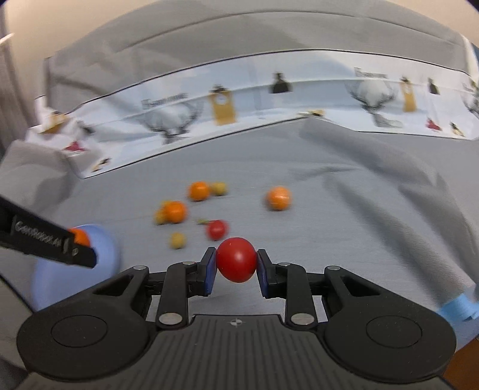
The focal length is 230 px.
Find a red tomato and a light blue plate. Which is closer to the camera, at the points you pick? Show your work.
Red tomato: at (235, 253), depth ≈ 12.5 cm
Light blue plate: at (55, 282), depth ≈ 28.0 cm
Compare the depths: 12.5 < 28.0
Closer to the camera: red tomato
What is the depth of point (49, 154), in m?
0.399
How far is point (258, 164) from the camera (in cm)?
45.4
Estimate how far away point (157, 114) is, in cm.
57.8
